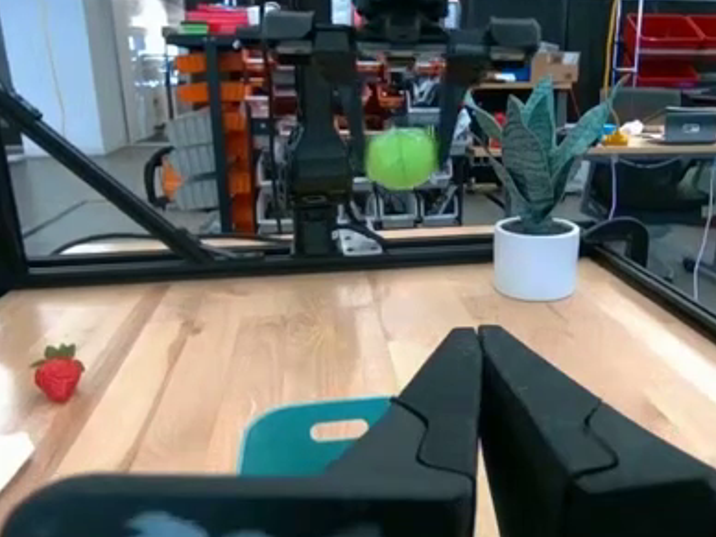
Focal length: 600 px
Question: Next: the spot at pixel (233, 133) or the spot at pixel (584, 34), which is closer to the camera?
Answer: spot at pixel (233, 133)

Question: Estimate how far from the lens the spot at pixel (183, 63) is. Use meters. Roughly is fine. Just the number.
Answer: 2.6

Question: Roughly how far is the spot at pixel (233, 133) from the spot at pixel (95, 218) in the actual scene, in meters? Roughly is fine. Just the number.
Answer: 1.8

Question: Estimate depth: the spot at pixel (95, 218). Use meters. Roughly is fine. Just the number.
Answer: 4.0

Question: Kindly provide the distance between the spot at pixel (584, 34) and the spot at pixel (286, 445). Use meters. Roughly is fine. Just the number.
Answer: 4.9

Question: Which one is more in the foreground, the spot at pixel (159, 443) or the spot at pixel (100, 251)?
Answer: spot at pixel (159, 443)

